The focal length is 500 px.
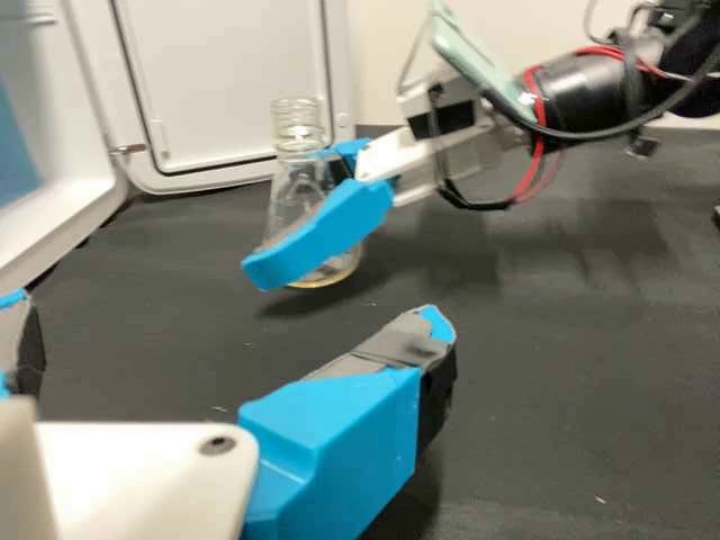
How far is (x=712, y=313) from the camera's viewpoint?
325mm

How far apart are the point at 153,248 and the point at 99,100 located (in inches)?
6.44

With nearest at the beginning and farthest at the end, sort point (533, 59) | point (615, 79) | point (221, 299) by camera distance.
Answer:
point (615, 79), point (221, 299), point (533, 59)

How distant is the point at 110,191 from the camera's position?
0.512 m

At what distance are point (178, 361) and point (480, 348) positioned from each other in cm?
18.5

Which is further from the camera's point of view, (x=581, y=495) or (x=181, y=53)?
(x=181, y=53)

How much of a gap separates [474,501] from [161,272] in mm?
299

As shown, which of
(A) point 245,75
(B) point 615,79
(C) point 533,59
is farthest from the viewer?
(C) point 533,59

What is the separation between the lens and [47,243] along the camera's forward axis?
16.53 inches

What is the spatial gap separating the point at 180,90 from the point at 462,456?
451mm

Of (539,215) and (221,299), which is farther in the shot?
(539,215)

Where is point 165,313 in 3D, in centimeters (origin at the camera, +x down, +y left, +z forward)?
(3.0, 13.5, 35.8)

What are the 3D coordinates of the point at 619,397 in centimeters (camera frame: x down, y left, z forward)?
(6.6, -13.7, 26.6)

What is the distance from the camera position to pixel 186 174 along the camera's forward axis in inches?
21.48

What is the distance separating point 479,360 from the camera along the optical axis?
296mm

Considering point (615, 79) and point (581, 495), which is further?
point (615, 79)

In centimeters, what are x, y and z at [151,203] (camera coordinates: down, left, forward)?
(-7.4, 22.2, 54.6)

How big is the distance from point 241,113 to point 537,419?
0.441m

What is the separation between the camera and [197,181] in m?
0.552

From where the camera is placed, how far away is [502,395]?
0.271 meters

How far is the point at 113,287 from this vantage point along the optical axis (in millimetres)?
393

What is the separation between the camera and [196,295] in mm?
377

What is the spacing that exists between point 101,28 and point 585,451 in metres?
0.511
